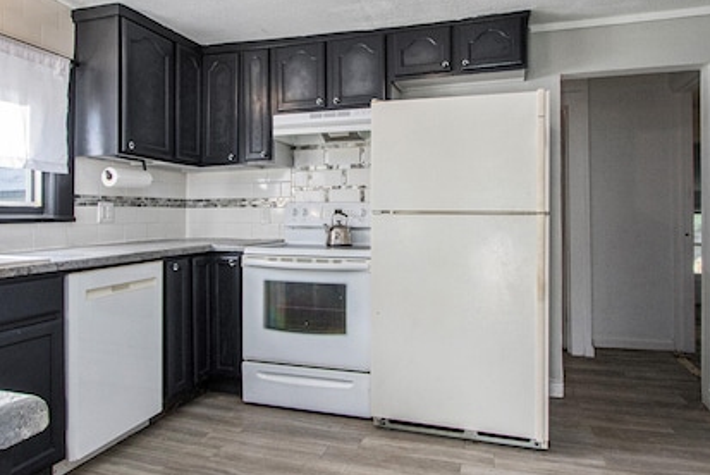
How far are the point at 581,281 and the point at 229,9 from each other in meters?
3.20

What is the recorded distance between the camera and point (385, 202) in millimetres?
2722

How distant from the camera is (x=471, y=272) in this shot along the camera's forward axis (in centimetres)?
259

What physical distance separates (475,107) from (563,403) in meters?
1.83

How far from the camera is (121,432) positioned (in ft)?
8.14

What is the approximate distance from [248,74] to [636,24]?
2356mm

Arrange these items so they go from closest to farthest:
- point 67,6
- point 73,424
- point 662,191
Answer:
point 73,424
point 67,6
point 662,191

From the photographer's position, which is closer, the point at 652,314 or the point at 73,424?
the point at 73,424

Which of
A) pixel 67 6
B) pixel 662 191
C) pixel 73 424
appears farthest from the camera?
pixel 662 191

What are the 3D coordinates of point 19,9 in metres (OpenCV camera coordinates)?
(-1.64, -1.11, 2.51)

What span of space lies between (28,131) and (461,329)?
236 cm

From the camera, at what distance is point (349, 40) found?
3214 millimetres

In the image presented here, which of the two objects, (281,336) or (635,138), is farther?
(635,138)

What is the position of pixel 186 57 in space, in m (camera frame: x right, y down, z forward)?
(-1.09, -1.16, 3.35)

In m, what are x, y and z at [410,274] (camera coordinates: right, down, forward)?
(0.28, 0.18, 2.69)

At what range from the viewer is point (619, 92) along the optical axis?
445 cm

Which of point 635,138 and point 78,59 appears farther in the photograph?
point 635,138

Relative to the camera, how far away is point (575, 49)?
3.13m

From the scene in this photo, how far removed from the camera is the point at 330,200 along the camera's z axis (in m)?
3.58

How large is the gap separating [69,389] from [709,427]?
3.10m

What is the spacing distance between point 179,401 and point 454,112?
2.18 meters

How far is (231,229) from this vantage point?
3.83 metres

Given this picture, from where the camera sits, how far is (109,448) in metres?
2.51
